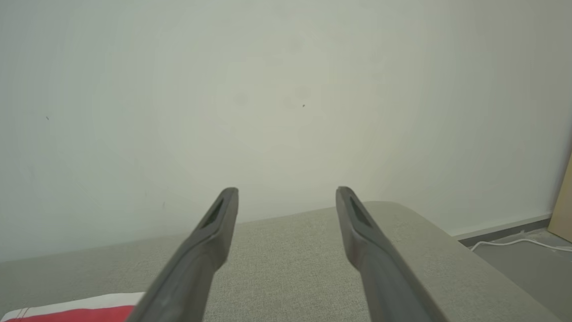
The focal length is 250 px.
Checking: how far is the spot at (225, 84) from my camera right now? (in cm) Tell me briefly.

From the lens, the spot at (225, 84) is about 56.1 cm away.

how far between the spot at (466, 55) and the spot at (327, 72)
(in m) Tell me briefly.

The real-world distance between the spot at (466, 55) and the spot at (327, 72) is approximately 0.383 m.

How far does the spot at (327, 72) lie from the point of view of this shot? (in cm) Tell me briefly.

The spot at (327, 72) sits 58.8 cm from the camera.

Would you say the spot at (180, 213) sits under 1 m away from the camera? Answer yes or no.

Yes.

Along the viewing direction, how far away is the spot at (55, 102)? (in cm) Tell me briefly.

Relative to the camera, the spot at (55, 102) sits at a depth of 51.7 cm.

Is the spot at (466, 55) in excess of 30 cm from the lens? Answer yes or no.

Yes.

